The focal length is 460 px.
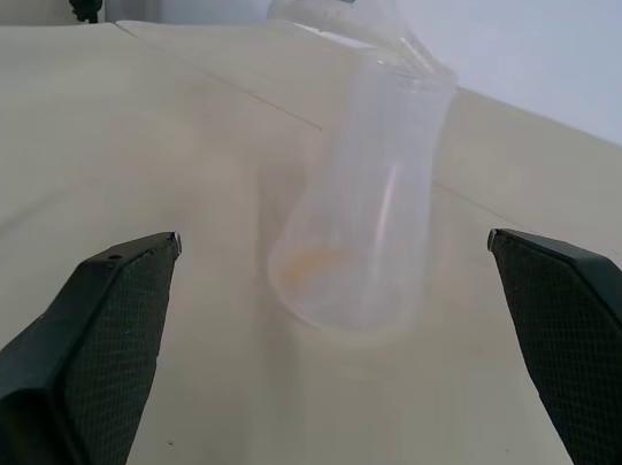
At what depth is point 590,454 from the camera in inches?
2.68

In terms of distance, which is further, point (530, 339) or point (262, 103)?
point (262, 103)

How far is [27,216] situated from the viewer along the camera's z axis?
27.4 cm

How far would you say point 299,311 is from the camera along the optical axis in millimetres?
243

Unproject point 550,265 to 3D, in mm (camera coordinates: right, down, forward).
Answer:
(41, 6, 77)

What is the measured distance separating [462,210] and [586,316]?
0.309m

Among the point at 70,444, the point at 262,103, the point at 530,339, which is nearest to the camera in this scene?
the point at 70,444

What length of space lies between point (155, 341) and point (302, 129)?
37.9cm

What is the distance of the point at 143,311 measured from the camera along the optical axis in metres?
0.079

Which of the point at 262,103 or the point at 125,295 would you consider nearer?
the point at 125,295

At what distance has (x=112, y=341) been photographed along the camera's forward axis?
6.7cm

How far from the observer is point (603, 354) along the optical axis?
0.211 ft

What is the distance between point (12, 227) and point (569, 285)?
28.8 centimetres

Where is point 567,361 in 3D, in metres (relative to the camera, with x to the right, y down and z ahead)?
(0.041, 0.021, 0.073)

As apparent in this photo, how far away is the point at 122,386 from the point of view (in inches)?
2.78

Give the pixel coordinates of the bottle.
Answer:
[356, 222]

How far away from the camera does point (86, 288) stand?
0.068 meters
